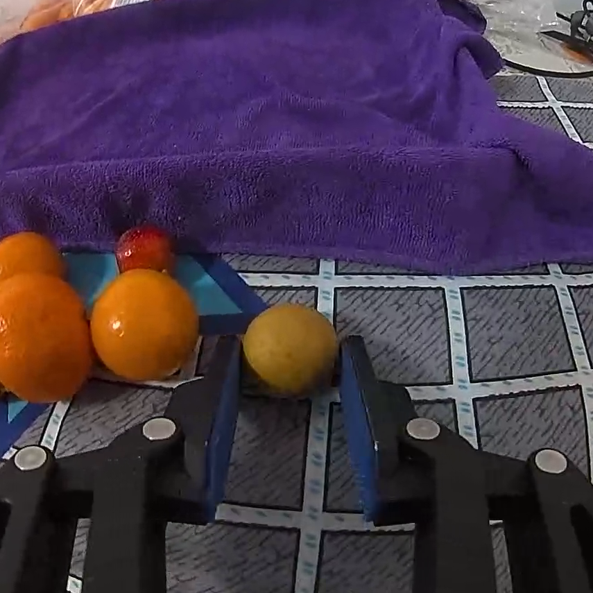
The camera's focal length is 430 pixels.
From the camera's viewpoint, the farther of the purple towel @ (247, 116) and the yellow round fruit @ (289, 345) is the purple towel.
To grasp the yellow round fruit @ (289, 345), the gripper must open about 0.025 m.
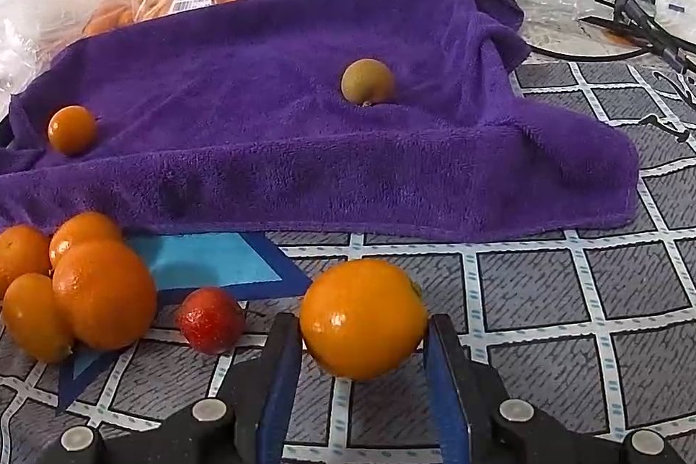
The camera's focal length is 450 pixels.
From the camera's viewpoint, the farther of the strawberry @ (211, 319) and the smaller orange @ (363, 319) is the strawberry.
To grasp the smaller orange @ (363, 319), the gripper must open about 0.032 m.
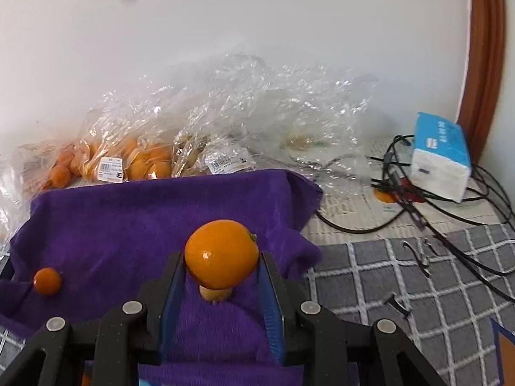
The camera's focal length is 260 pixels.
From the camera's viewpoint, the farther of the blue-white box @ (440, 156) and the smooth orange @ (221, 259) is the blue-white box.
To grasp the smooth orange @ (221, 259), the gripper must open about 0.031 m.
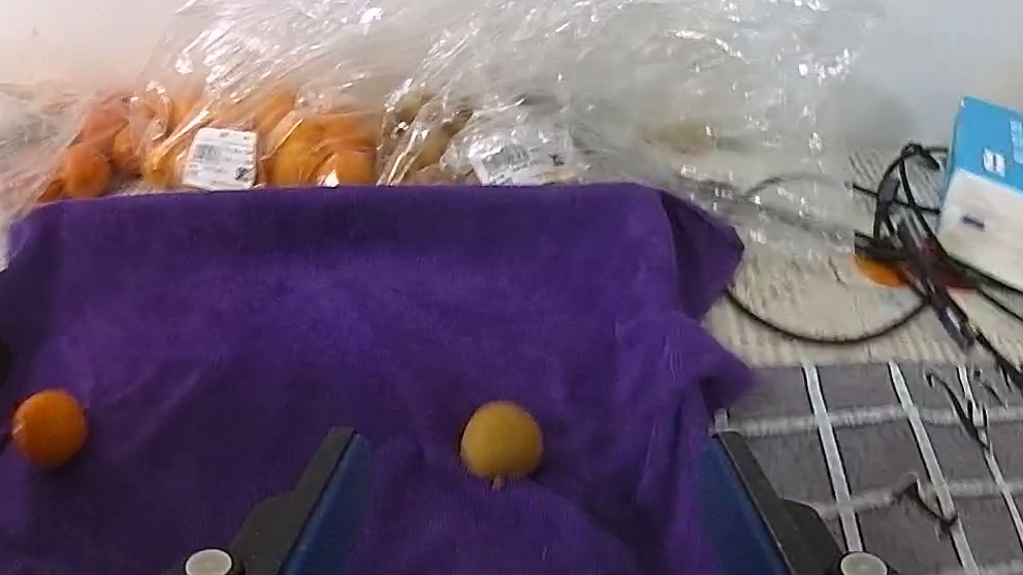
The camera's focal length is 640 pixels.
From the camera's viewpoint, the farther of the blue tissue pack @ (1006, 197) and the paler yellow-orange fruit @ (501, 440) is the blue tissue pack.
To grasp the paler yellow-orange fruit @ (501, 440), the gripper must open about 0.028 m.
